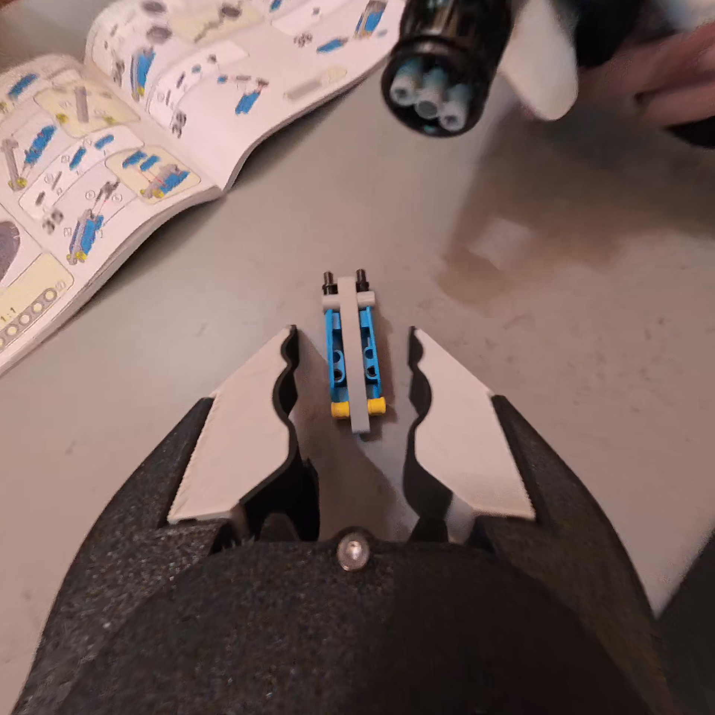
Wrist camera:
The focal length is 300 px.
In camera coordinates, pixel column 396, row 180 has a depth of 17.6 cm.
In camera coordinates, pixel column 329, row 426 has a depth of 14.5 cm.
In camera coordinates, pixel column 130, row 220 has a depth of 14.8 cm.
